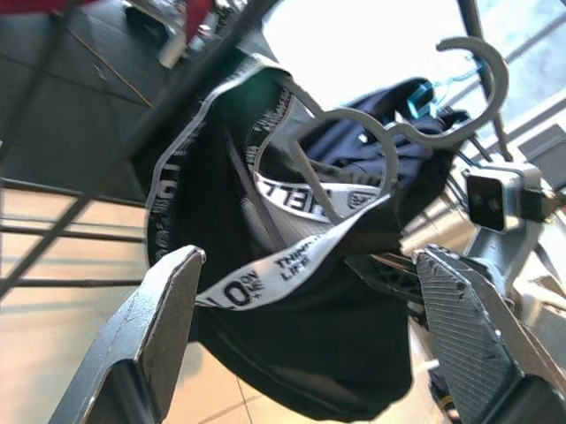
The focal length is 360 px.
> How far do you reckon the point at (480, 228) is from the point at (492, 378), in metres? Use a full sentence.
The distance separating the point at (480, 228) and the point at (492, 378) is roughly 0.29 metres.
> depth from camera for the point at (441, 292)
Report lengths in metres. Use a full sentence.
The z-distance from the camera to the point at (441, 292) is 0.09 metres.
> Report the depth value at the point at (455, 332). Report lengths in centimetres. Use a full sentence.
The distance from the camera to the point at (455, 332) is 8 centimetres.
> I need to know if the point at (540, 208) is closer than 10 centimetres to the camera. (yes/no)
No
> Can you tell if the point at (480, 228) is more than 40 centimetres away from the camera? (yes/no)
No
